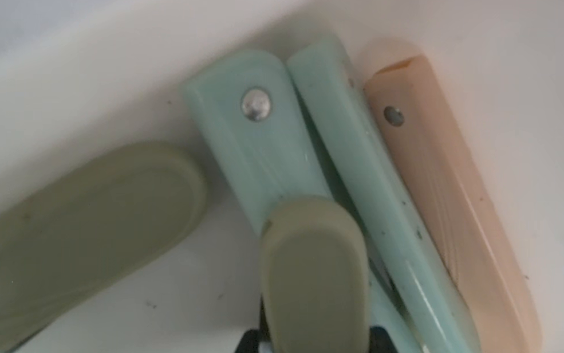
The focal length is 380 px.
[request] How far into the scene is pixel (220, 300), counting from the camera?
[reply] 4.0 in.
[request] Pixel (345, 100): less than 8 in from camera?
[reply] Yep.
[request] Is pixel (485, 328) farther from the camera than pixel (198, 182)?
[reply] Yep.
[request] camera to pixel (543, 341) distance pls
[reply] 4.6 in.
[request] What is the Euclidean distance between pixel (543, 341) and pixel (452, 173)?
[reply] 2.3 in.
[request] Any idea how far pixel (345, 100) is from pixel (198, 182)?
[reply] 1.4 in.
